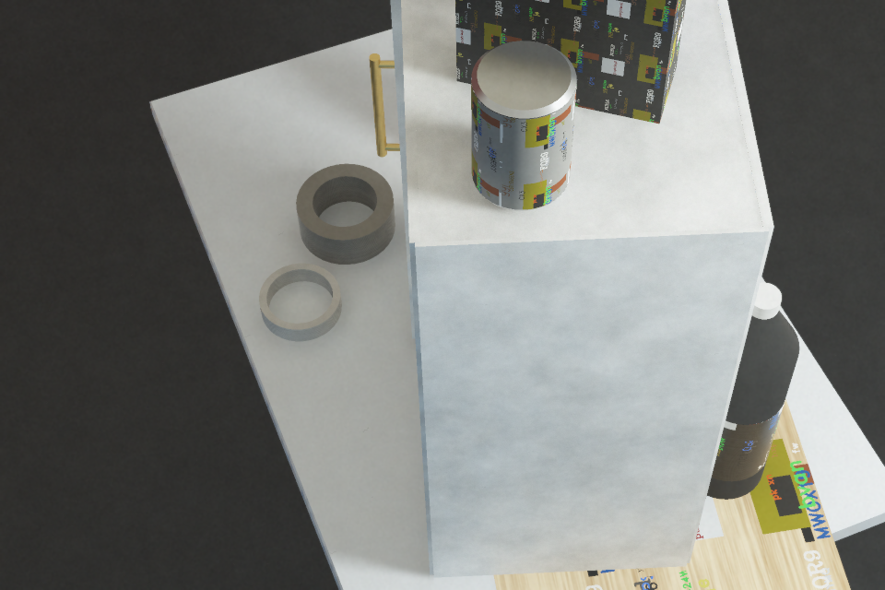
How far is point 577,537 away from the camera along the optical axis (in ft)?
5.056

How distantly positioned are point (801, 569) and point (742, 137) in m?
0.587

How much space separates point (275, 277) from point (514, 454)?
502 mm

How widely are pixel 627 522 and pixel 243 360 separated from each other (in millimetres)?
1157

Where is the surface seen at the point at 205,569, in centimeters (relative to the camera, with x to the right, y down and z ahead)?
(-35.6, 41.2, 233.8)

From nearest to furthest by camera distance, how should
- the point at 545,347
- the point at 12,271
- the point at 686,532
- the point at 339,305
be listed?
the point at 545,347 → the point at 686,532 → the point at 339,305 → the point at 12,271

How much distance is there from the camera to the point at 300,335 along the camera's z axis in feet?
5.790

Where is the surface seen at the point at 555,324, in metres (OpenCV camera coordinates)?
(0.089, 0.023, 1.231)

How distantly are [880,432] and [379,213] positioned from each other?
1.038 meters

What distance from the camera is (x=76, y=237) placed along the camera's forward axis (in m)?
2.707

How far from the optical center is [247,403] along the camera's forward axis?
250.5 centimetres

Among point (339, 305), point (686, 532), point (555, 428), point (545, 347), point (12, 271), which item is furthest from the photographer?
point (12, 271)

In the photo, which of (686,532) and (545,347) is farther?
(686,532)

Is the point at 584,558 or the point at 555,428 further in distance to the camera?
the point at 584,558

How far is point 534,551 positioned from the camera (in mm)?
1563

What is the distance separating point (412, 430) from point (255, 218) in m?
0.353

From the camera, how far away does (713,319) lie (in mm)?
1235

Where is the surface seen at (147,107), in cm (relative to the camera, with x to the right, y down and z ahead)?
(-54.6, -34.7, 287.9)

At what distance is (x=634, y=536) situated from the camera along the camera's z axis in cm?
154.3

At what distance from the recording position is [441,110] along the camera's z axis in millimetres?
1218

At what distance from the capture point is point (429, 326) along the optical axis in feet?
4.027

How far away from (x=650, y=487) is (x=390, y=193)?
0.545m

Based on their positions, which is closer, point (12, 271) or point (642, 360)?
point (642, 360)
